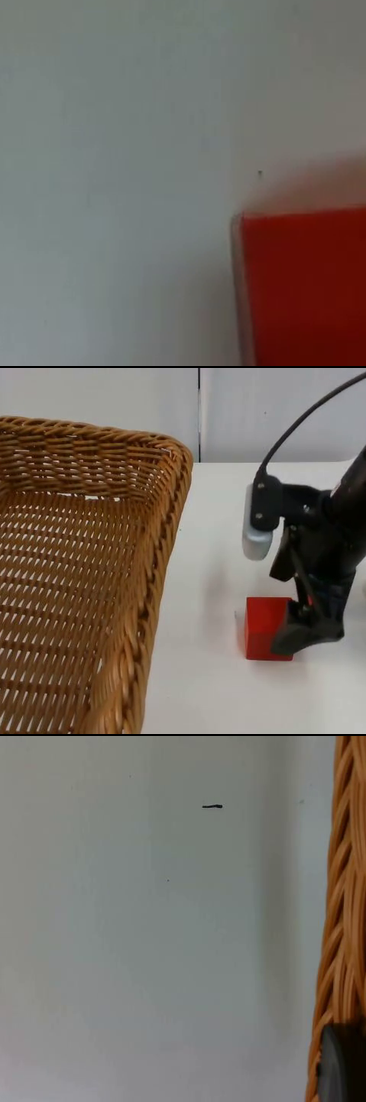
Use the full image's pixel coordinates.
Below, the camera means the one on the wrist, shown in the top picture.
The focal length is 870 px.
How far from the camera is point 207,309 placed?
0.540ft

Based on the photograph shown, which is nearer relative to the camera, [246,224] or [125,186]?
[246,224]

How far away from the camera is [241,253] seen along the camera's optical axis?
12.2 centimetres

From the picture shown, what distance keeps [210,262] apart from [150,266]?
0.037 ft

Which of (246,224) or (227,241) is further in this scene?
(227,241)

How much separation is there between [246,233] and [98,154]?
5.4 cm

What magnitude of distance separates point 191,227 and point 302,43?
0.041 metres

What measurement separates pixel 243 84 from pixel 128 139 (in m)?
0.024

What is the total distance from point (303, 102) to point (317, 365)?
6.4 centimetres

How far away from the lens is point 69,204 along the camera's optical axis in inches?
6.48

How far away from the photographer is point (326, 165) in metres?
0.166

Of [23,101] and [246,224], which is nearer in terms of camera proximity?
[246,224]

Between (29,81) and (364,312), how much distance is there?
81mm

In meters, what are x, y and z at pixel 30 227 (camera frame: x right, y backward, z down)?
(-0.029, -0.164, 0.008)

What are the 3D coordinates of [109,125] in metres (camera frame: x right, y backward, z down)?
(-0.014, -0.165, -0.011)

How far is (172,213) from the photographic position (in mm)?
165

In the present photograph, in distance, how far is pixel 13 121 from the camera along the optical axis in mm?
165

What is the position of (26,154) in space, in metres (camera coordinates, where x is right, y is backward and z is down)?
(-0.030, -0.165, -0.005)

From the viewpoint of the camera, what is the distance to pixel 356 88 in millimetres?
167

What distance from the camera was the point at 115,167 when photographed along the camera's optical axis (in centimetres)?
16.5

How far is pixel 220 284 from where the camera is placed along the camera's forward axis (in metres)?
0.165
